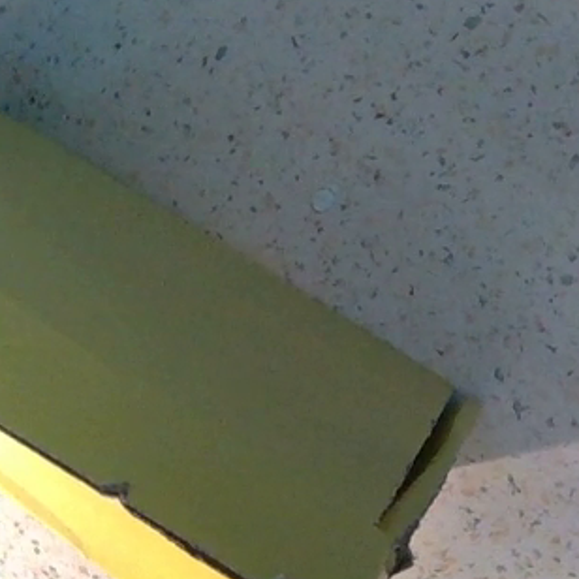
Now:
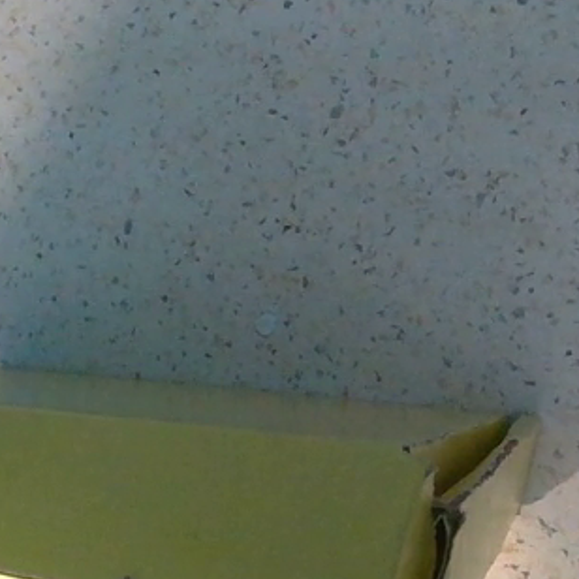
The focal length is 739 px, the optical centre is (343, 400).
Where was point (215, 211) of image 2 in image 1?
[314, 71]
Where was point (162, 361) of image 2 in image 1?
[204, 198]
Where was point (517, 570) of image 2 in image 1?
[471, 515]
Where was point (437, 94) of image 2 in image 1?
[574, 44]
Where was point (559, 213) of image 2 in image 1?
out of view
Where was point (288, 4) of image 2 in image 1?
out of view
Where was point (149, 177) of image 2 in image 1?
[261, 12]
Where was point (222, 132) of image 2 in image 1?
out of view
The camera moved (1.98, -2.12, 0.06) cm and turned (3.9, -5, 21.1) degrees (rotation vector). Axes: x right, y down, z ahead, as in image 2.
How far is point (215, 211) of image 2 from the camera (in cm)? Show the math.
Same point in image 1: (314, 71)
Lens distortion: small
Without the rotation = (314, 71) rotated by (-3.9, 5, -21.1) degrees = (273, 150)
Disparity in y = 150 - 211 = -61 px
Pixels from centre = 150 - 400 = -250 px
Depth = (focal length × move down - pixels from centre × move ahead) / disparity = (739 × (-2.12) - (-250) × 0.06) / (-61) = (-1566.68 - (-15)) / (-61) = -1551.68 / (-61) = 25.4 cm
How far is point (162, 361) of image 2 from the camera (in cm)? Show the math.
Same point in image 1: (204, 198)
Lens distortion: small
Without the rotation = (204, 198) rotated by (-3.9, 5, -21.1) degrees = (218, 303)
Disparity in y = 303 - 361 = -58 px
Pixels from centre = 303 - 400 = -97 px
Depth = (focal length × move down - pixels from centre × move ahead) / disparity = (739 × (-2.12) - (-97) × 0.06) / (-58) = (-1566.68 - (-5.82)) / (-58) = -1560.86 / (-58) = 26.9 cm
